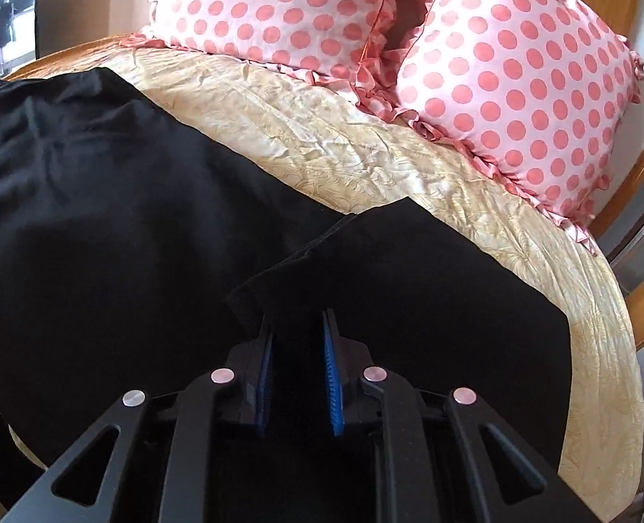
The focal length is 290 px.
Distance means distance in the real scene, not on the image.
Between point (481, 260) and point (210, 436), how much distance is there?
0.193m

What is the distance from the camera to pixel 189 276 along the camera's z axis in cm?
13.2

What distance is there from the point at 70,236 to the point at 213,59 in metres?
0.382

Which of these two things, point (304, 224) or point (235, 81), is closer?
point (304, 224)

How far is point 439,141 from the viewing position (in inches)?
14.02

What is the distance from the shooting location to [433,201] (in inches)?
9.89

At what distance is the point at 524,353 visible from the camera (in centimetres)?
14.8

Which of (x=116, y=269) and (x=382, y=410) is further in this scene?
(x=116, y=269)

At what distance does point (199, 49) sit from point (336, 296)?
49.0 cm

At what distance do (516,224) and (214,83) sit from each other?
39.9cm

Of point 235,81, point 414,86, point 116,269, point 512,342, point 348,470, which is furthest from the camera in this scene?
point 414,86

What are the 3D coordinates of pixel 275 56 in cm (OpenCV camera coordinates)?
(-6.4, -30.1, 35.2)

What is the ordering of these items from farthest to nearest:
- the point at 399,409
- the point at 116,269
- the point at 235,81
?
the point at 235,81 > the point at 116,269 > the point at 399,409

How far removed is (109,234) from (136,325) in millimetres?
58

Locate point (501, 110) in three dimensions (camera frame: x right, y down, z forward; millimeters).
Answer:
(245, -196, 301)

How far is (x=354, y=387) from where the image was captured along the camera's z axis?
0.079 metres

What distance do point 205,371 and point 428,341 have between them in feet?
0.359

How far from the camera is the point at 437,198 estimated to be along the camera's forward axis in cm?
25.8

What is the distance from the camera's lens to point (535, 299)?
0.173 metres

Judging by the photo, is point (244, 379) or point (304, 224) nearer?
point (244, 379)

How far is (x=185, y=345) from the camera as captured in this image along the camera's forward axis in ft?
0.370

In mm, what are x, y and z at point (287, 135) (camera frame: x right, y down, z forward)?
(-31, -117, 254)

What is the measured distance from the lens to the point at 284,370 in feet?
0.367
